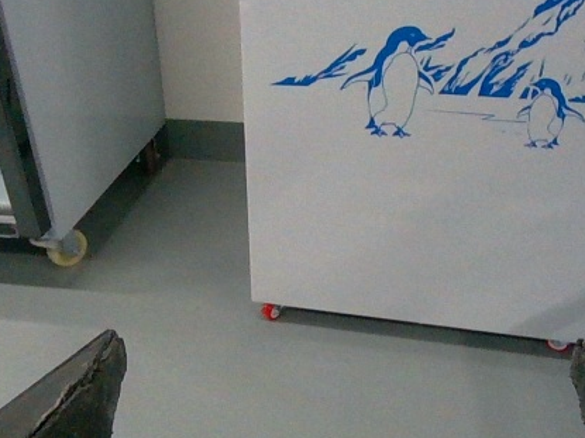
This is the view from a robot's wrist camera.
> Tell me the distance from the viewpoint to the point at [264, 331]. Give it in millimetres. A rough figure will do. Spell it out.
eight hundred eighty-six millimetres
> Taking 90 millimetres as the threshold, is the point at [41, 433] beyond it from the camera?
no
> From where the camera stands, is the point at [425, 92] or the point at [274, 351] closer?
the point at [425, 92]
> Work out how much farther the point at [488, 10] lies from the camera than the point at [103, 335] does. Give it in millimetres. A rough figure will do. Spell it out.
four hundred sixty-two millimetres
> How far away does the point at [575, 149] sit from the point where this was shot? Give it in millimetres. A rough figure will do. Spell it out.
six hundred eighteen millimetres
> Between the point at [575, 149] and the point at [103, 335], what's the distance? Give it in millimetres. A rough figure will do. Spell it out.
six hundred thirty-four millimetres
